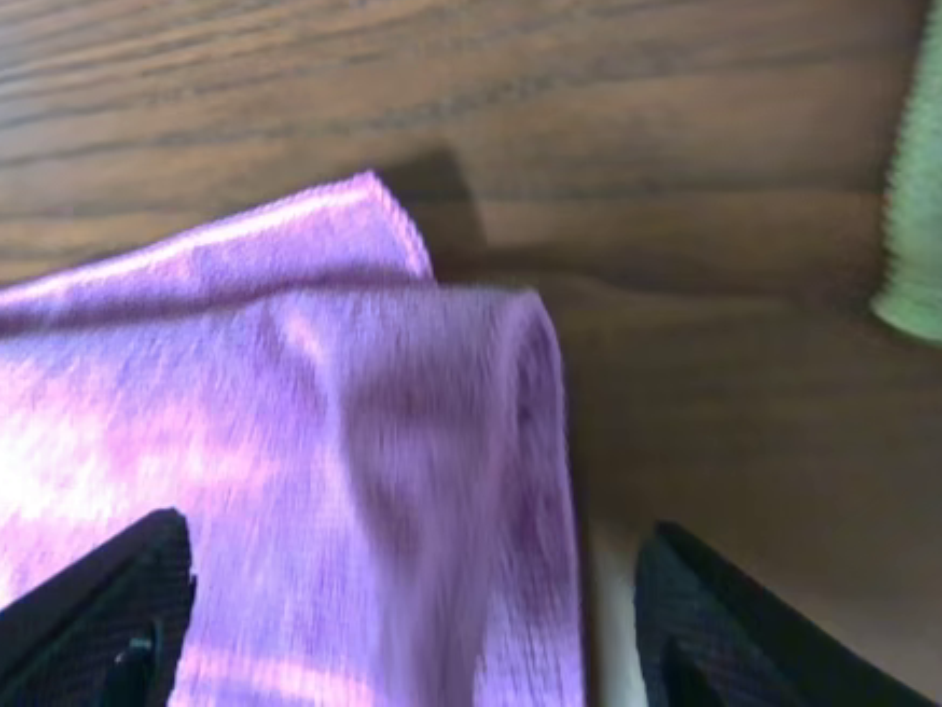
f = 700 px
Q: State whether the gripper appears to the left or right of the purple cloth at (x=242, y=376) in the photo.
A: right
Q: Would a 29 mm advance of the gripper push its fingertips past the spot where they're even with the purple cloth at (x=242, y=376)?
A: no
